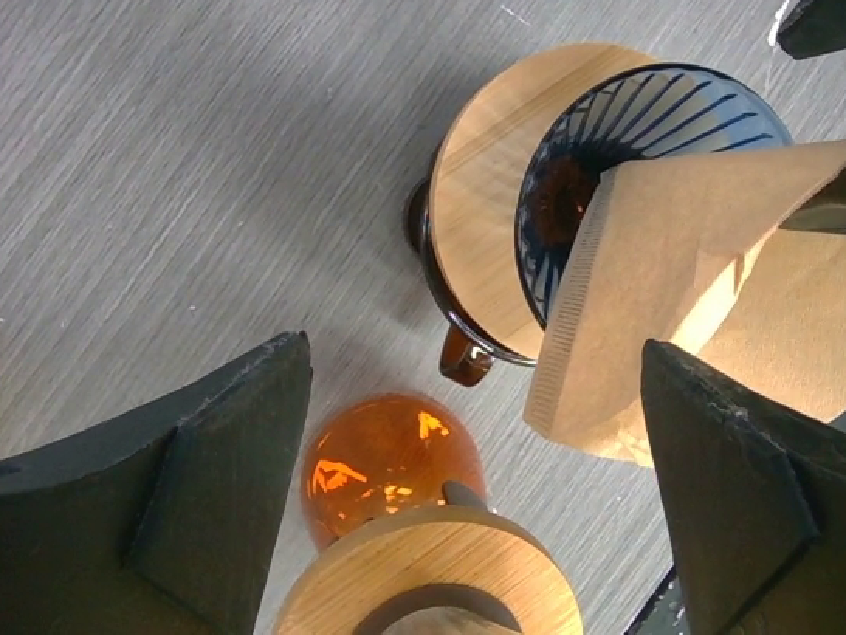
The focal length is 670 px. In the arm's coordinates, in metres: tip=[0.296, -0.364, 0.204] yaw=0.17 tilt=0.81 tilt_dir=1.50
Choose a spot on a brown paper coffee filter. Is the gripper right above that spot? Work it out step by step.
Brown paper coffee filter: pixel (801, 310)
Spot straight below the gripper: (386, 271)
Gap right in the image ≈ 0.097 m
Gap up in the image ≈ 0.003 m
Image right, in the arm's axes = (cos(yaw), sin(yaw)) = (cos(0.17), sin(0.17)) = (0.986, 0.169)
Image up, in the arm's axes = (-sin(yaw), cos(yaw)) = (-0.169, 0.986)
Move = gap right * image right + gap up * image up = 0.097 * (0.986, 0.169) + 0.003 * (-0.169, 0.986) = (0.095, 0.019) m
Goal = tip + move = (0.296, -0.364) + (0.095, 0.019) = (0.391, -0.345) m
Distance to move = sqrt(0.095^2 + 0.019^2) = 0.097 m
Lined up (within 0.02 m)? 0.097 >= 0.02, so no
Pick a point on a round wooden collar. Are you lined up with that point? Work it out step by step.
Round wooden collar: pixel (519, 104)
Spot straight below the gripper: (386, 271)
Gap right in the image ≈ 0.037 m
Gap up in the image ≈ 0.068 m
Image right, in the arm's axes = (cos(yaw), sin(yaw)) = (cos(0.17), sin(0.17)) = (0.986, 0.169)
Image up, in the arm's axes = (-sin(yaw), cos(yaw)) = (-0.169, 0.986)
Move = gap right * image right + gap up * image up = 0.037 * (0.986, 0.169) + 0.068 * (-0.169, 0.986) = (0.025, 0.073) m
Goal = tip + move = (0.296, -0.364) + (0.025, 0.073) = (0.321, -0.291) m
Distance to move = sqrt(0.025^2 + 0.073^2) = 0.077 m
Lined up (within 0.02 m)? 0.077 >= 0.02, so no
